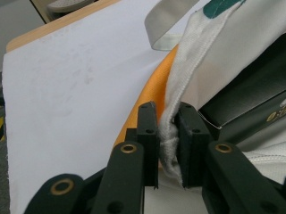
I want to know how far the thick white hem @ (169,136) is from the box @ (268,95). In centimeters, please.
9.3

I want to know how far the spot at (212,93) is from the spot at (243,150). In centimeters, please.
7.0

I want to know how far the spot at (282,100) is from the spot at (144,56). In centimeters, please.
17.9

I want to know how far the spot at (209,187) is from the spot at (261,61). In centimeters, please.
12.9

